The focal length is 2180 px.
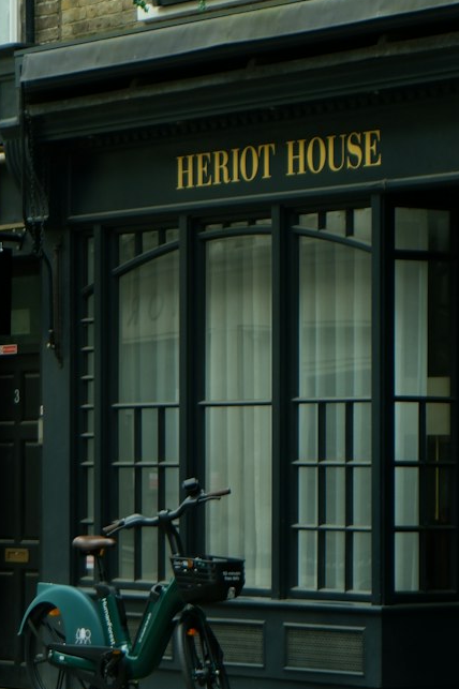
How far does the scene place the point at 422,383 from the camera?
14.1 metres

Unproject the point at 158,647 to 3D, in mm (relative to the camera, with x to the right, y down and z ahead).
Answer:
(-462, 1969, 14060)

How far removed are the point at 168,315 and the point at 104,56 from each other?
190 centimetres

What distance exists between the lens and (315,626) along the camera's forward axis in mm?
14143

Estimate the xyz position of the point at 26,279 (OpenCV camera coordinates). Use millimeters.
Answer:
(-1584, -510, 16970)

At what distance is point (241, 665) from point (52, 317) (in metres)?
3.16

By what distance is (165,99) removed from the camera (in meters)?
14.9

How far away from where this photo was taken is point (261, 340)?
15.0 metres

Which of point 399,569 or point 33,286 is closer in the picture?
point 399,569

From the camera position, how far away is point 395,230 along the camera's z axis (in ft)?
46.0

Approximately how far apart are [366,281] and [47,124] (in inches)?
117

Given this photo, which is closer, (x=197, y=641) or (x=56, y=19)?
(x=197, y=641)

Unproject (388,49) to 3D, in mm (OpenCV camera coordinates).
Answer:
(981, -1816, 13527)

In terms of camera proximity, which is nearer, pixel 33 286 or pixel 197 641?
pixel 197 641

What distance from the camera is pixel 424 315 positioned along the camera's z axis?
556 inches

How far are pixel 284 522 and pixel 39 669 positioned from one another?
209cm

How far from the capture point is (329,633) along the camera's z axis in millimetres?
14057

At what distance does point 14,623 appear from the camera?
56.0 feet

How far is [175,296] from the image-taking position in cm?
1554

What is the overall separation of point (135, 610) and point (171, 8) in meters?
4.24

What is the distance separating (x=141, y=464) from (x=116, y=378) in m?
0.66
